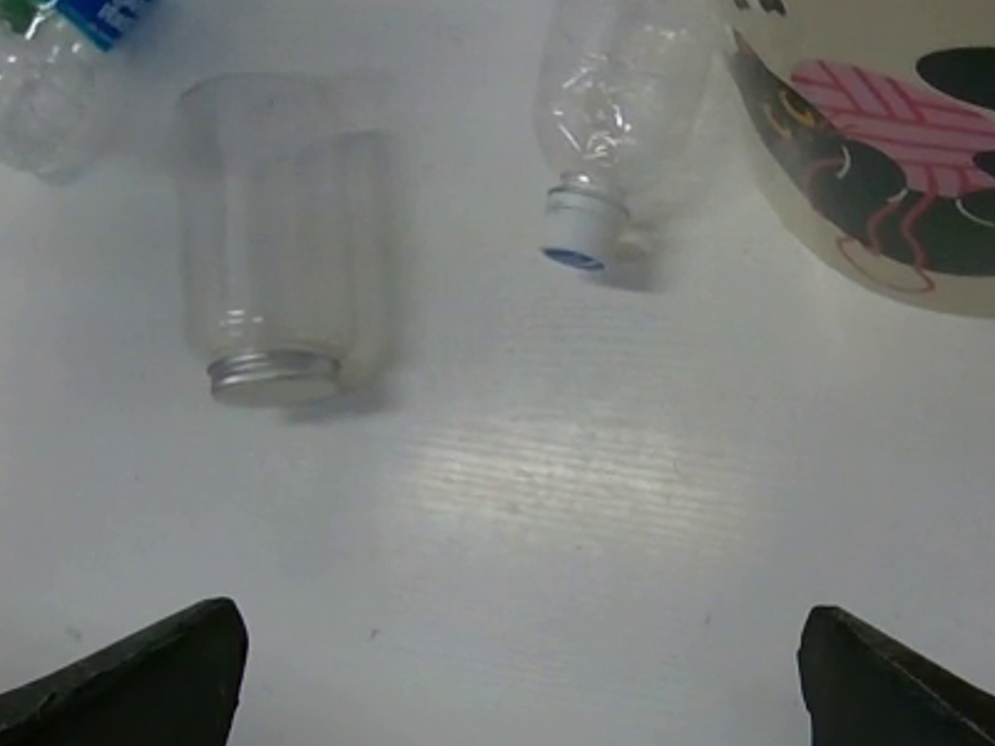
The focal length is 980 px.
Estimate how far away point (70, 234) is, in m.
0.491
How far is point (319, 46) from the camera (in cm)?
45.3
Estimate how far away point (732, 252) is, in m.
0.385
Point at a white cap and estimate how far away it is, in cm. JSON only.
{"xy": [585, 222], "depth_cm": 36.1}
